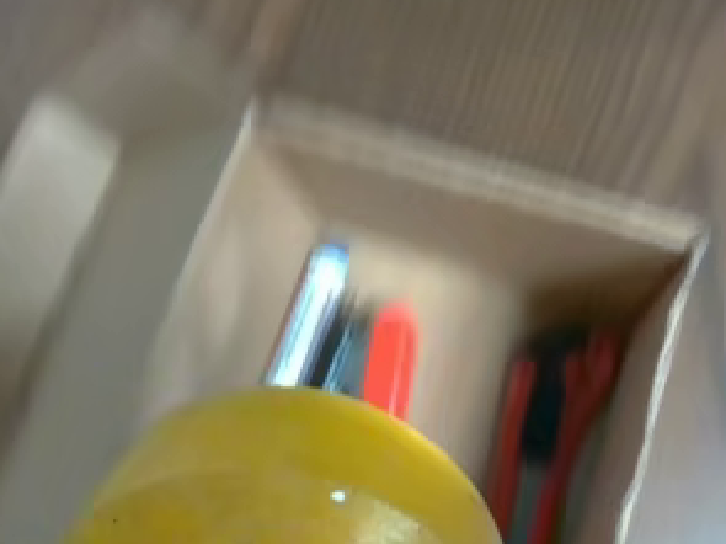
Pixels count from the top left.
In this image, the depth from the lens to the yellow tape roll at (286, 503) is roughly 7.5cm.
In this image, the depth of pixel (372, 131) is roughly 35.5cm.
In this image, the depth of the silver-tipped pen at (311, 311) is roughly 32.2cm.
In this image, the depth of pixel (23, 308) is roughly 35.2cm.
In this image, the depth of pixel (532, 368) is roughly 30.9cm.
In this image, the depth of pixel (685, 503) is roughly 29.0cm.
